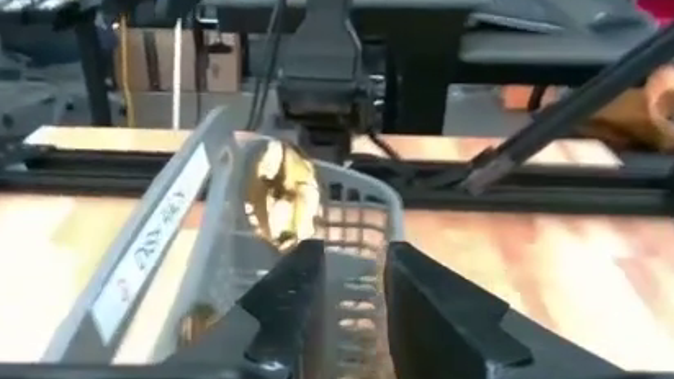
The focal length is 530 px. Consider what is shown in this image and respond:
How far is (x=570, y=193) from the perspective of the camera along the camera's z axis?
22.06 inches

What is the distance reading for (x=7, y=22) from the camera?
157.6 centimetres

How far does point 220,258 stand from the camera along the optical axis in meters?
0.217

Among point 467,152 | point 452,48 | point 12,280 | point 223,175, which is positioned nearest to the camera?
point 223,175

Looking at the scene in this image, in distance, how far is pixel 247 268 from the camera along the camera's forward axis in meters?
0.237

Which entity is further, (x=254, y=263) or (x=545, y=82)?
(x=545, y=82)

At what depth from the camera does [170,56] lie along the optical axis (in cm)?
308.7

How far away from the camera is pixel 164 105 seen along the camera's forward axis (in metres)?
2.910

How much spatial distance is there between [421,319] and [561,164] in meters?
0.615

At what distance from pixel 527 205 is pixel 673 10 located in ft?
5.895

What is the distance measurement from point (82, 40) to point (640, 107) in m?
1.863

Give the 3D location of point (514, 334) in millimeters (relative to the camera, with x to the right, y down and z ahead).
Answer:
(22, 18, 68)

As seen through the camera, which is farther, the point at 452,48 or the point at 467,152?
the point at 452,48

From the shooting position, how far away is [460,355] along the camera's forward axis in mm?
67

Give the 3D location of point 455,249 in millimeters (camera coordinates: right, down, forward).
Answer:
(106, 54, 493)

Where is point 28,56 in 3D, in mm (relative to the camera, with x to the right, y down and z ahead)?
(-1601, -691, 2582)

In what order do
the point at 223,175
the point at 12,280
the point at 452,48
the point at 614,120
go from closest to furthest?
the point at 223,175, the point at 12,280, the point at 452,48, the point at 614,120

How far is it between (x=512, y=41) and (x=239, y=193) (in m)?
0.767

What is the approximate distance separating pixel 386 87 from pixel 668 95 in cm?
75.5

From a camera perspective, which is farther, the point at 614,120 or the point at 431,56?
the point at 614,120

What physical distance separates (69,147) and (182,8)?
0.501 metres

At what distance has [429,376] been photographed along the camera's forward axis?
7.8 cm

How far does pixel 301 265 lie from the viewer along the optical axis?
9.0cm
